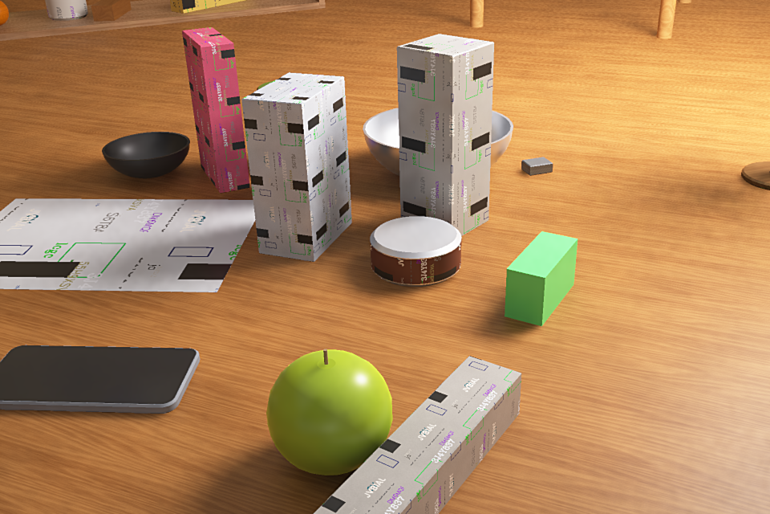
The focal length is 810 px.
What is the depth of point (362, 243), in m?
0.820
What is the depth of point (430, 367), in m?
0.626
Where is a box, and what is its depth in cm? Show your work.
Pixel: (298, 164)
Endpoints: (292, 73), (302, 260)
Apparent size = √((302 - 292)² + (260 - 73)²) = 187 px
True size ≈ 18.2 cm
Distance = focal length × true size / apparent size = 810 × 18.2 / 187 = 78.8 cm
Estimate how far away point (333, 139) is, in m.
0.788
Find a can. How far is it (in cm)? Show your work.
Pixel: (415, 250)
Endpoints: (370, 251), (460, 251)
Apparent size = 460 - 370 = 90 px
True size ≈ 8.2 cm
Distance = focal length × true size / apparent size = 810 × 8.2 / 90 = 73.8 cm
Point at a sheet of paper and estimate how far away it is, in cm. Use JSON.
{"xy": [121, 243], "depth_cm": 83.6}
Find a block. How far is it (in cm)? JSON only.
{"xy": [541, 278], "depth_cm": 65.4}
